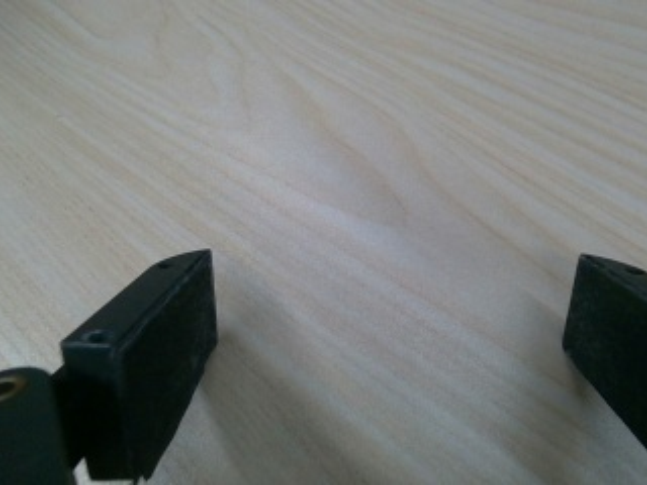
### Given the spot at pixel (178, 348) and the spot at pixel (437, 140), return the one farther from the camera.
spot at pixel (437, 140)

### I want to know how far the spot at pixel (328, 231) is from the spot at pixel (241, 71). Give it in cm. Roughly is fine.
7

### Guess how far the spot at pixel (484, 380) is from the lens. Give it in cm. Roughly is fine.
10

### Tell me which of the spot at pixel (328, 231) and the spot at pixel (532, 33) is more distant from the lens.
spot at pixel (532, 33)

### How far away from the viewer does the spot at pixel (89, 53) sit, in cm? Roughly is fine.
16

